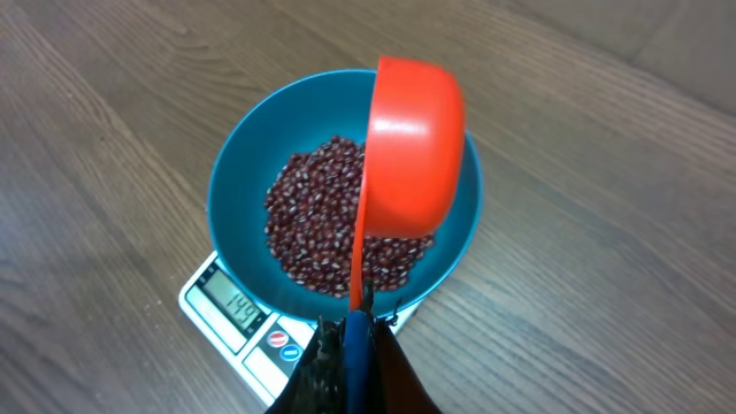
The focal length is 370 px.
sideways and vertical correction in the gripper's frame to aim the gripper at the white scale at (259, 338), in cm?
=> 8.1 cm to the left, 13.7 cm down
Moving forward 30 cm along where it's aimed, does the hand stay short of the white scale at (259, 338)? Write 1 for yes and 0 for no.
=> 0
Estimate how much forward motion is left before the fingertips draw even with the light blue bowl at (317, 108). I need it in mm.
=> 209 mm
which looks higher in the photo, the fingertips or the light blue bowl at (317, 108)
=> the light blue bowl at (317, 108)
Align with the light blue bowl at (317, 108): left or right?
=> left
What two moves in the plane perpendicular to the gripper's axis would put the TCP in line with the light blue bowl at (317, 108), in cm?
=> 3.6 cm to the left, 2.2 cm up
